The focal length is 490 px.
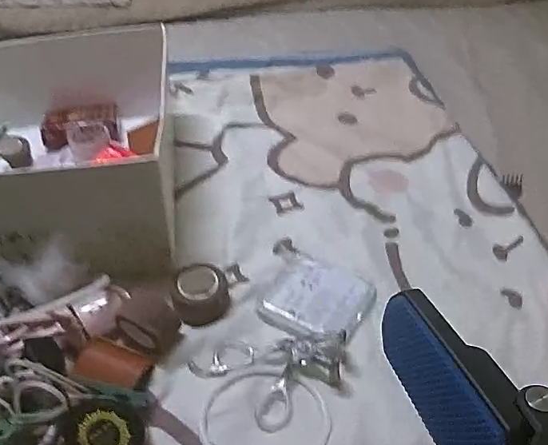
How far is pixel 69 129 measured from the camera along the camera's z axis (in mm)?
495

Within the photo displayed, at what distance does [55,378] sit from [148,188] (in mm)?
140

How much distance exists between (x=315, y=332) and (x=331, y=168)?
0.20 m

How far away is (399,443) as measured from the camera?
0.906 feet

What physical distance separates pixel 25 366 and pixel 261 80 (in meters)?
0.44

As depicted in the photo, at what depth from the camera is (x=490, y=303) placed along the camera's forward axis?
0.35m

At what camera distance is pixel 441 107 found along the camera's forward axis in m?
0.56

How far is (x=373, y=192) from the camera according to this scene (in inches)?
18.00

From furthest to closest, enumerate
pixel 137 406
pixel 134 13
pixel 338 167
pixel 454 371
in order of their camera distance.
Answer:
pixel 134 13 > pixel 338 167 > pixel 137 406 > pixel 454 371

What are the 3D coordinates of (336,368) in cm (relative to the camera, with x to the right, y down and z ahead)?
(4.3, 9.6, 31.5)

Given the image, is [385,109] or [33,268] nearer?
[33,268]

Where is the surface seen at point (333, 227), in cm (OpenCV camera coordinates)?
(5.1, 0.5, 42.5)

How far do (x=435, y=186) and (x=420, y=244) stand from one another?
82 mm

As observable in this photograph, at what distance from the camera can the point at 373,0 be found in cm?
90.4

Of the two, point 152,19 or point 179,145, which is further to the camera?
point 152,19

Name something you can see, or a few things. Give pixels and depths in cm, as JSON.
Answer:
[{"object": "key clasp", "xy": [269, 409], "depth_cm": 29.8}, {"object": "brown tape roll", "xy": [201, 293], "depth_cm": 34.0}, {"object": "blanket", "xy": [373, 225], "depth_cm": 42.4}, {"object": "white box", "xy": [13, 213], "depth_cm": 31.7}, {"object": "black round tape", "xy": [105, 433], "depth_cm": 25.4}]

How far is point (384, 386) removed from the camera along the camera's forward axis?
1.015 ft

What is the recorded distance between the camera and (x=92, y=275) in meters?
0.35
